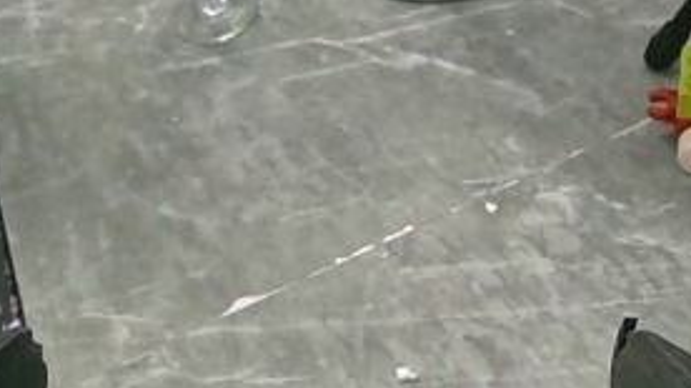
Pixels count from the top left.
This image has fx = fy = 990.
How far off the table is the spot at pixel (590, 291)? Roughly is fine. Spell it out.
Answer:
Zero centimetres.
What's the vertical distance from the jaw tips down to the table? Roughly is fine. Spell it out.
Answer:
Thirty centimetres.
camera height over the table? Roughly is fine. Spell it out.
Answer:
Forty-three centimetres.
